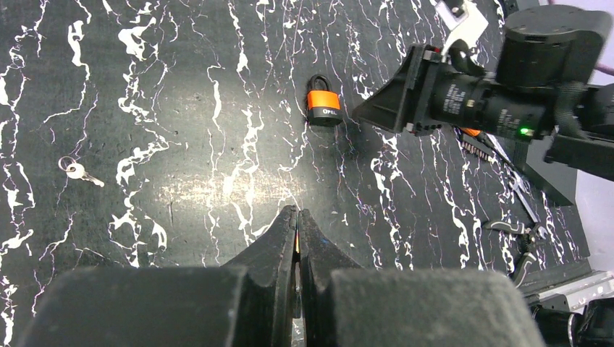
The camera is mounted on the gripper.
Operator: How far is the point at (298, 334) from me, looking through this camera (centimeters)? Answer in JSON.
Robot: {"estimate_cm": 35.8}
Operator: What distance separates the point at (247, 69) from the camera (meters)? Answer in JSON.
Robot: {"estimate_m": 0.401}
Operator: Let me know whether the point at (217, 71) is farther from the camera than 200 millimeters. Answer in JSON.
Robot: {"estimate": true}
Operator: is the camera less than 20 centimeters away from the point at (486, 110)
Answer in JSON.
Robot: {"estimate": false}
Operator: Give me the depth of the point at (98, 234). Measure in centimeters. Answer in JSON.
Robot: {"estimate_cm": 29.7}
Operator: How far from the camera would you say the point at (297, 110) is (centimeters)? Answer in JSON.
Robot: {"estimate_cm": 42.1}
